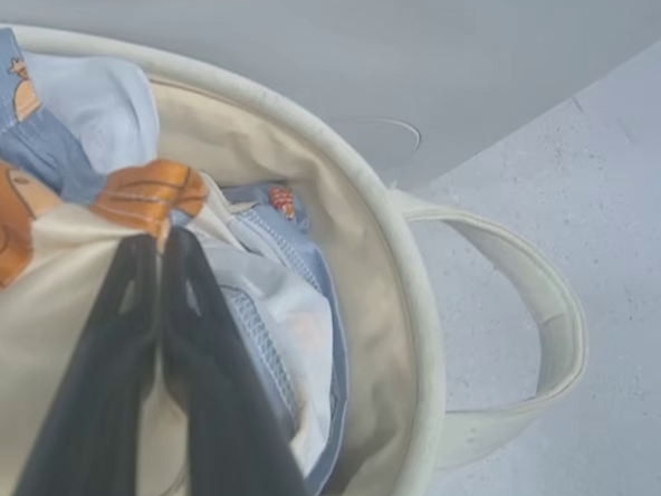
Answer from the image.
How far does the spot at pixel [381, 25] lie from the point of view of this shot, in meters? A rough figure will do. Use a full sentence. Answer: The depth of the spot at pixel [381, 25] is 0.28 meters.
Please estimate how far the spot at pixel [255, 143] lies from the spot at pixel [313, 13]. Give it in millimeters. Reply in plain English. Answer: Straight-line distance, the spot at pixel [255, 143] to the spot at pixel [313, 13]: 69 millimeters.
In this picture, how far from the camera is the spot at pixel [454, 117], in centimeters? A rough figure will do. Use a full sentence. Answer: The estimated depth of the spot at pixel [454, 117] from the camera is 39 centimeters.
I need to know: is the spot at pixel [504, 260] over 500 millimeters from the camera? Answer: no
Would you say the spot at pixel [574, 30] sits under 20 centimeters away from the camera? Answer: no
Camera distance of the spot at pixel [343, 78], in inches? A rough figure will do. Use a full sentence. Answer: The spot at pixel [343, 78] appears at a camera distance of 13 inches.
